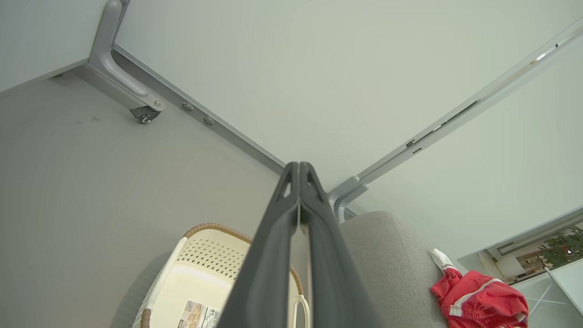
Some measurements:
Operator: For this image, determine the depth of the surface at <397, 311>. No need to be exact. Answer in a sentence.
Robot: It's roughly 19 inches from the lens.
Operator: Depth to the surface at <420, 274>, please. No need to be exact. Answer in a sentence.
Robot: That's 21 inches.
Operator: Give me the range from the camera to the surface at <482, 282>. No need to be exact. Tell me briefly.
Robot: Roughly 19 inches.
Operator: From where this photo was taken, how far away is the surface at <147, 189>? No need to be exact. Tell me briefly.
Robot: Looks like 21 inches.
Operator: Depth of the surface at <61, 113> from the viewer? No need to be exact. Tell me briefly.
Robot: 19 inches from the camera.
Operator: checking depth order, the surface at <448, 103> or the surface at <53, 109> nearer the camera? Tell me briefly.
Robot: The surface at <53, 109>, by the look of it.
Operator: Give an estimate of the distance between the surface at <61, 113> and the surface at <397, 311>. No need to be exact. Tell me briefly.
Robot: Approximately 35 inches.
